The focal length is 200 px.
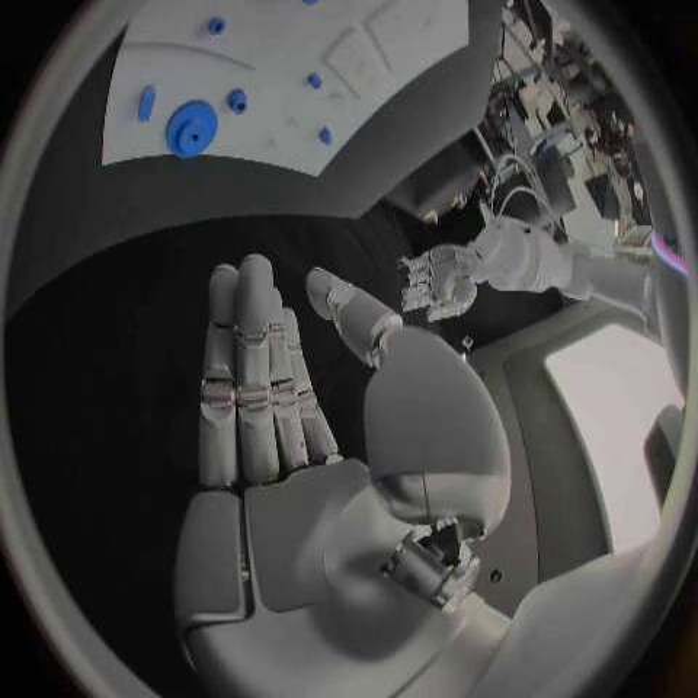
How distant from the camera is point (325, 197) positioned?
1.648ft

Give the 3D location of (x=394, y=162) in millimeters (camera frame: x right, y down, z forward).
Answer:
(160, -464, 494)

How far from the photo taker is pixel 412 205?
4.459 ft

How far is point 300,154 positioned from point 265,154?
7.3cm

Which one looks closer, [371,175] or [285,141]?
[285,141]

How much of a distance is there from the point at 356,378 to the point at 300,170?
762 millimetres

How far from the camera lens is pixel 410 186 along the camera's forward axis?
129.1 centimetres

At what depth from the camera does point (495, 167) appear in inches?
30.79

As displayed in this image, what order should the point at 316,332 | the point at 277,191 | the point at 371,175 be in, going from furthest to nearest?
the point at 316,332 > the point at 371,175 > the point at 277,191

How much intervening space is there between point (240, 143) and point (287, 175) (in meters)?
0.144

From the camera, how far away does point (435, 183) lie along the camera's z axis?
3.895 ft

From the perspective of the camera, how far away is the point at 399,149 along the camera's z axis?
0.432 metres

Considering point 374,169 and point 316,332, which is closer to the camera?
point 374,169

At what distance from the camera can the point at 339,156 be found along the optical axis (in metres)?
0.357

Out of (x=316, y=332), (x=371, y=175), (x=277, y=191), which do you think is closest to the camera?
(x=277, y=191)

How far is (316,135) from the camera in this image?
0.261 m

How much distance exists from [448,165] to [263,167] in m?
1.447

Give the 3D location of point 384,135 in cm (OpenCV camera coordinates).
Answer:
(9.6, -39.8, 35.1)

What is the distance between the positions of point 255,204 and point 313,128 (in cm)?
17.9

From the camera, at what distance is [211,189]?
0.233m

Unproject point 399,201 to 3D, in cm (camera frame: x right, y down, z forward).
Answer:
(43.6, -92.2, 134.0)

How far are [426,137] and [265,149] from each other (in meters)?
0.476
